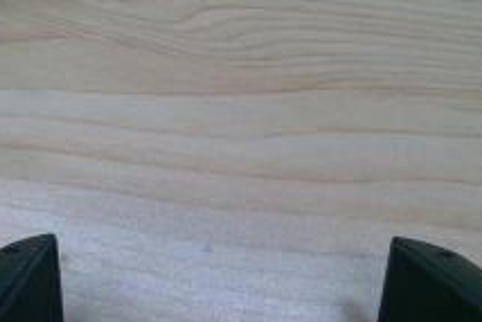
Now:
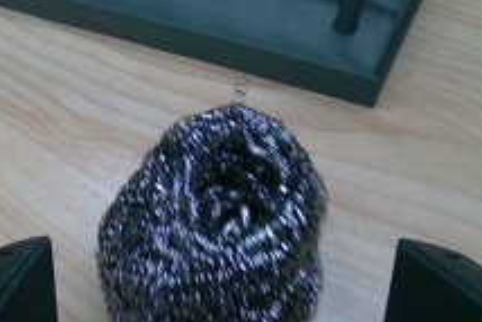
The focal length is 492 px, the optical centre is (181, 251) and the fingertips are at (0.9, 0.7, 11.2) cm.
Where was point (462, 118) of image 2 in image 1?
[68, 10]
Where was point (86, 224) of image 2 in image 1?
out of view
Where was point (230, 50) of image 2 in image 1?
out of view
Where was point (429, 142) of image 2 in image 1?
[29, 44]
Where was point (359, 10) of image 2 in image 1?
out of view
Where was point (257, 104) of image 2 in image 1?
out of view
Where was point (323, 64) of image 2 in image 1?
out of view
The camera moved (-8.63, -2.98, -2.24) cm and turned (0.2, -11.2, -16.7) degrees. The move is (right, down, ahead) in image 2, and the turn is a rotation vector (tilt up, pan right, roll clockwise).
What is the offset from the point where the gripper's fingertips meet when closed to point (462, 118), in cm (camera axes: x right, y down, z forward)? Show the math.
Match in image 1: (68, 10)
Lens distortion: small
Without the rotation = (68, 10) rotated by (-0.2, 11.2, 16.7) degrees = (237, 7)
Parallax in x = 237 - 462 = -225 px
Pixels from centre = 237 - 181 = 56 px
Depth = (focal length * move right - pixels from centre * move ahead) / parallax = (492 * (-8.63) - 56 * (-2.24)) / (-225) = (-4245.96 - (-125.44)) / (-225) = -4120.52 / (-225) = 18.3 cm
Right of the camera ≈ 10.6 cm
Down from the camera ≈ -5.0 cm
Offset = (right, down, depth) - fingertips = (10.6, -5.0, 18.3) - (0.9, 0.7, 11.2) = (9.7, -5.7, 7.1) cm
Would closing now pinch that exact spot? no
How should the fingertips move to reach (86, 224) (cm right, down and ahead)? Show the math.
Match in image 1: out of view, so can't triangulate
Depth ≈ 16.4 cm
Right of the camera = (x - centre x) * depth / focal length = (86 - 181) * 16.4 / 492 = -3.2 cm
Down from the camera = (y - centre y) * depth / focal length = (224 - 251) * 16.4 / 492 = -0.9 cm
Offset = (right, down, depth) - fingertips = (-3.2, -0.9, 16.4) - (0.9, 0.7, 11.2) = (-4.1, -1.6, 5.2) cm
Would closing now pinch that exact spot? no
